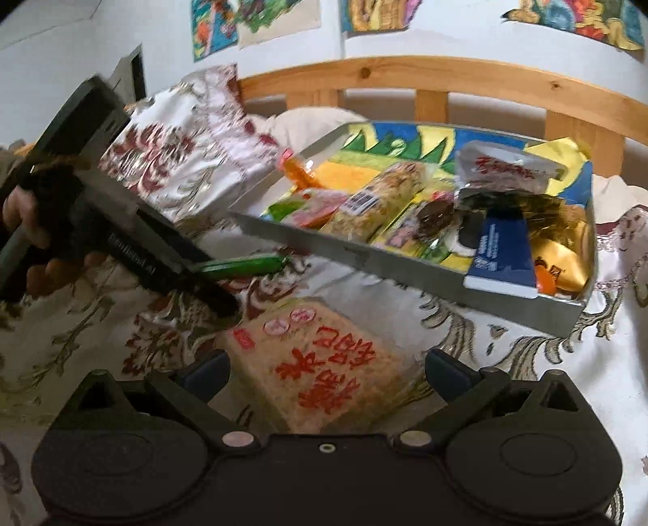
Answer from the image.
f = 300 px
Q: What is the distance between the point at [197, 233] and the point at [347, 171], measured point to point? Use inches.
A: 8.0 in or so.
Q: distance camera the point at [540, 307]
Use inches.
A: 5.6 in or so.
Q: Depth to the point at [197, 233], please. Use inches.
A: About 13.3 in from the camera.
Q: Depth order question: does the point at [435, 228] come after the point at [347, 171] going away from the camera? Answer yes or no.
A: no
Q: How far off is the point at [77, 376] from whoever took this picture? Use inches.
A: The depth is 6.4 in.
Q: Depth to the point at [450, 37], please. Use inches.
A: Looks like 12.7 in.
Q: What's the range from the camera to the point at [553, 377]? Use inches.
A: 2.9 in from the camera.
